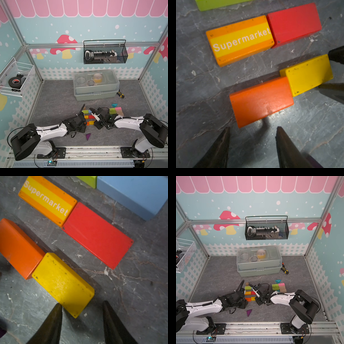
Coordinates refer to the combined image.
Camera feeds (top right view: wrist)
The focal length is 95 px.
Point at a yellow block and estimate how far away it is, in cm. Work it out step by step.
Pixel: (307, 73)
Endpoints: (302, 62), (312, 88)
Apparent span = √((312 − 302)² + (88 − 62)²) = 28 px
Real span ≈ 3.0 cm
Depth = focal length × real span ÷ apparent span = 95 × 3.0 ÷ 28 = 10.2 cm
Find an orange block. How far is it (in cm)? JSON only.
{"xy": [261, 101], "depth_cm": 9.0}
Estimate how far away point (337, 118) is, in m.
0.13
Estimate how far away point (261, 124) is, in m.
0.11
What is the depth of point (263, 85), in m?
0.09
